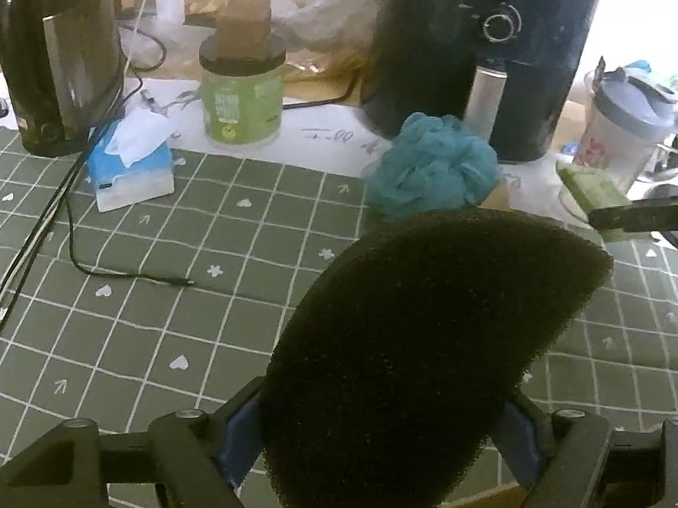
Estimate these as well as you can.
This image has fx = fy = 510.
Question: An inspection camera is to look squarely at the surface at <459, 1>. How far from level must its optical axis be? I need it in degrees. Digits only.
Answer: 4

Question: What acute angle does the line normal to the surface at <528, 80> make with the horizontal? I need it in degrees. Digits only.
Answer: 2

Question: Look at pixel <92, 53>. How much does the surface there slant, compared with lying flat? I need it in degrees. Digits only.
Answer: 88

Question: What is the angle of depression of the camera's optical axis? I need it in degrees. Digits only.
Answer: 48

